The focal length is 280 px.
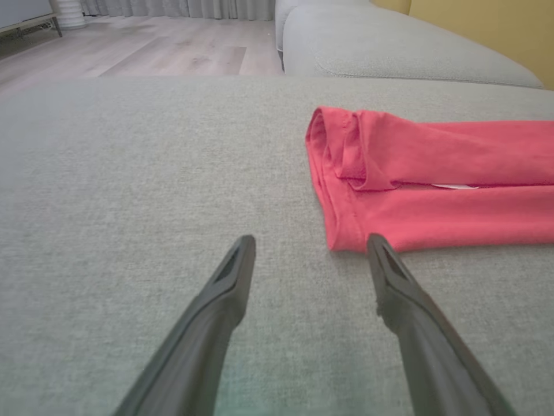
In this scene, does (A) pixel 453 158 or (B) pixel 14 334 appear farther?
(A) pixel 453 158

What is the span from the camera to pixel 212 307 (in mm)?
75

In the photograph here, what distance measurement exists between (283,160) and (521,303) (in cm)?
16.9

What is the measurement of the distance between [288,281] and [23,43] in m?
2.884

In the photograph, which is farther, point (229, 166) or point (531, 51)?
point (531, 51)

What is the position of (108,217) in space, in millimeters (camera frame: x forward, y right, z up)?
(174, -97, -6)

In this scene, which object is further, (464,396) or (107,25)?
(107,25)

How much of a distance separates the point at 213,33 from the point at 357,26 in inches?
81.20

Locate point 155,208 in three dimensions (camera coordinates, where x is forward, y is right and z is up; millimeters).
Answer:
(178, -72, 0)

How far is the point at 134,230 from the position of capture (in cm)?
16.6

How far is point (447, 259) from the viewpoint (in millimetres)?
143

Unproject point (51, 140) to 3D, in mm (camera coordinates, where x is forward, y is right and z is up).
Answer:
(242, -180, 54)

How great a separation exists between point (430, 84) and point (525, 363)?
338 mm

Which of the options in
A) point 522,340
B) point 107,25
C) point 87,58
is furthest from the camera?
point 107,25

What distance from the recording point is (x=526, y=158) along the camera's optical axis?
186mm

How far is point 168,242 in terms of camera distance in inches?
6.26

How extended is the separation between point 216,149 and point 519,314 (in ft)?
0.711

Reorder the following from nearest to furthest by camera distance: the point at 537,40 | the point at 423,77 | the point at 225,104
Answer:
the point at 225,104
the point at 423,77
the point at 537,40

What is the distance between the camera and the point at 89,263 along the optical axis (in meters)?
0.151

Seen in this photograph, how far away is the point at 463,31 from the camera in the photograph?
0.922 m

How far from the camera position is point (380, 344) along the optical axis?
117mm

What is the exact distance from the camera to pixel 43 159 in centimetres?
22.2

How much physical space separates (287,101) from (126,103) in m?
0.157
